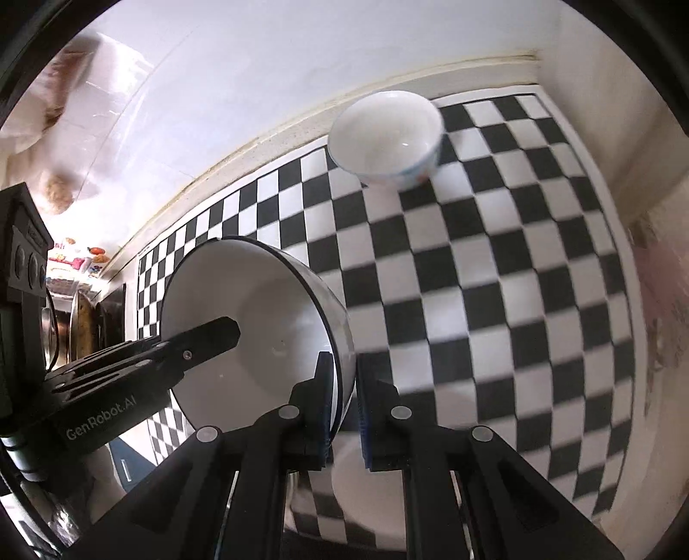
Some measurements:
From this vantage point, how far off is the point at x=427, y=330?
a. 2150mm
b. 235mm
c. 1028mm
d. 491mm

b

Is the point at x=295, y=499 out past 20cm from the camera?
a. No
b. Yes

b

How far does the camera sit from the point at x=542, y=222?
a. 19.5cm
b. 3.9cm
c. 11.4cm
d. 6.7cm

a

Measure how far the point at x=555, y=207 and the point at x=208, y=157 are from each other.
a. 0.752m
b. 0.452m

b

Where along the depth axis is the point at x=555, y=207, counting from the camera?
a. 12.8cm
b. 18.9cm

b

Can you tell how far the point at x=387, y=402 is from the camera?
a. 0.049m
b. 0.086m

b

